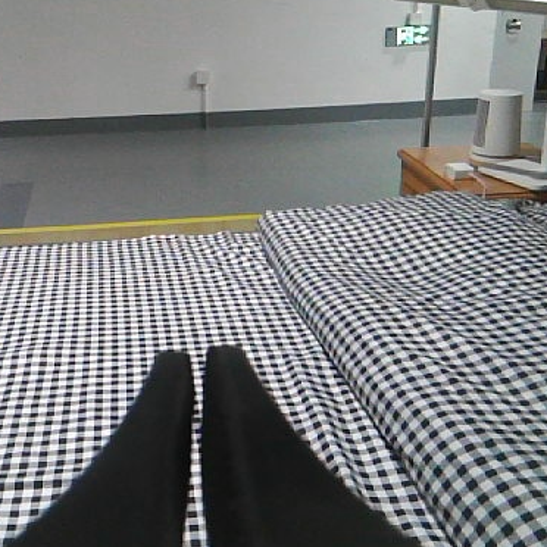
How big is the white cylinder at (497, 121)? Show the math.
Actual size ≈ 17.8 cm
Edge pixels: (495, 157), (499, 91)
Size in pixels = √((499 − 495)² + (157 − 91)²) = 66 px
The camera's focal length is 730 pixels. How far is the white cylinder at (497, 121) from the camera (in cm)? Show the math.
Distance = focal length × actual size / size in pixels = 730 × 17.8 / 66 = 196.9 cm
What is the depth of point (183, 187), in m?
3.564
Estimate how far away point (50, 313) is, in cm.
121.0
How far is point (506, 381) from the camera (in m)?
0.844
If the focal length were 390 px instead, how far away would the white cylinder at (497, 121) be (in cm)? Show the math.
Distance = focal length × actual size / size in pixels = 390 × 17.8 / 66 = 105.2 cm
